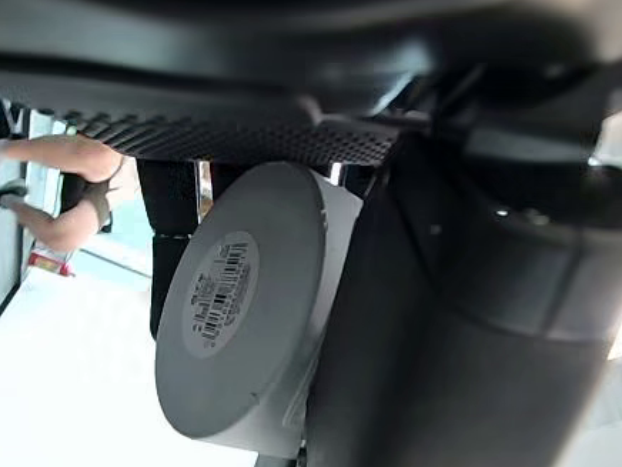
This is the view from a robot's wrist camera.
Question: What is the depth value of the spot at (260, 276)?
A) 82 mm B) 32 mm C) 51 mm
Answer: A)

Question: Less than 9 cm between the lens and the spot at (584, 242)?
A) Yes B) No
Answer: A)

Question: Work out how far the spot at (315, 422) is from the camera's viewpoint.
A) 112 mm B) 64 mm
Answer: B)

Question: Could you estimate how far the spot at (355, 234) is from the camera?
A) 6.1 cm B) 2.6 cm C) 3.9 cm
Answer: A)

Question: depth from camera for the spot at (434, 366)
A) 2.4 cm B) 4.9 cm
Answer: B)

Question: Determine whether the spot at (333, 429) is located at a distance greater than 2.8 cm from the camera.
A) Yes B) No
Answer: A)

